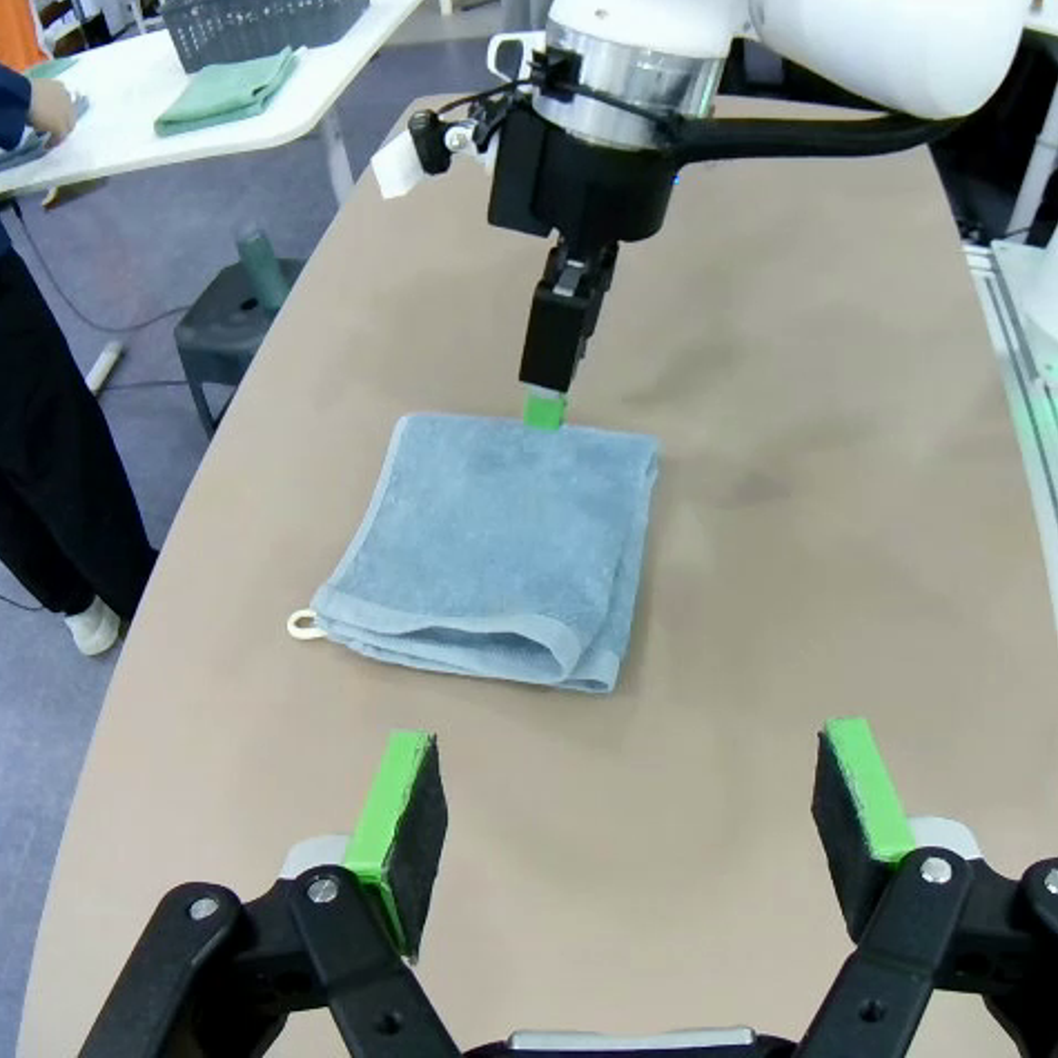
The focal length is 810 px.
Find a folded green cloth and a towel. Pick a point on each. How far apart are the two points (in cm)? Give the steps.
Folded green cloth: pixel (226, 90), depth ≈ 88.7 cm
Towel: pixel (486, 549), depth ≈ 49.7 cm
Offset in the image plane ≈ 76.9 cm
Depth offset = 88.7 - 49.7 = 39.0 cm
Total distance = √(offset in the image plane² + depth offset²) = √(76.9² + 39.0²) = 86.2 cm
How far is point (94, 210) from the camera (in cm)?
237.7
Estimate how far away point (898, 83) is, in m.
0.32
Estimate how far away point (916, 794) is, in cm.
40.9
